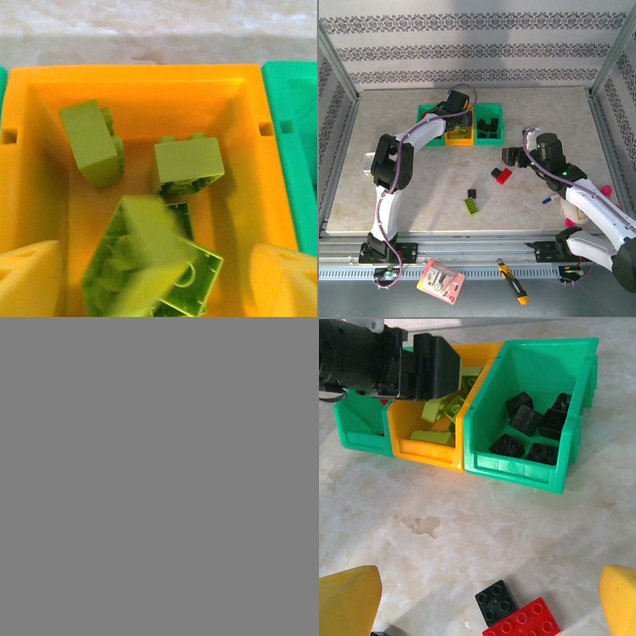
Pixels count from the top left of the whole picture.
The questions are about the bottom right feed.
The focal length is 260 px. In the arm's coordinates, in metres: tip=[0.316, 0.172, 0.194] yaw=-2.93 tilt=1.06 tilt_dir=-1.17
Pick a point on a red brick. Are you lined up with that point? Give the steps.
Red brick: at (527, 621)
Going straight down, the gripper lands at: (548, 619)
Offset right in the image ~ -0.018 m
Offset up in the image ~ 0.000 m
Image right, in the arm's axes = (cos(yaw), sin(yaw)) = (cos(-2.93), sin(-2.93)) = (-0.978, -0.210)
Image up, in the arm's axes = (-sin(yaw), cos(yaw)) = (0.210, -0.978)
Move = offset right * image right + offset up * image up = -0.018 * (-0.978, -0.210) + 0.000 * (0.210, -0.978) = (0.018, 0.004) m
Goal = tip + move = (0.316, 0.172) + (0.018, 0.004) = (0.334, 0.176) m
Length of the move = sqrt(0.018**2 + 0.004**2) = 0.018 m
Lined up (within 0.02 m)? 0.018 < 0.02, so yes
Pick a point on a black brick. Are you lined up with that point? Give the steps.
Black brick: at (498, 602)
Going straight down, the gripper lands at: (548, 619)
Offset right in the image ~ -0.045 m
Offset up in the image ~ 0.016 m
Image right, in the arm's axes = (cos(yaw), sin(yaw)) = (cos(-2.93), sin(-2.93)) = (-0.978, -0.210)
Image up, in the arm's axes = (-sin(yaw), cos(yaw)) = (0.210, -0.978)
Move = offset right * image right + offset up * image up = -0.045 * (-0.978, -0.210) + 0.016 * (0.210, -0.978) = (0.047, -0.006) m
Goal = tip + move = (0.316, 0.172) + (0.047, -0.006) = (0.363, 0.166) m
Length of the move = sqrt(0.047**2 + (-0.006)**2) = 0.047 m
Lined up (within 0.02 m)? 0.047 >= 0.02, so no
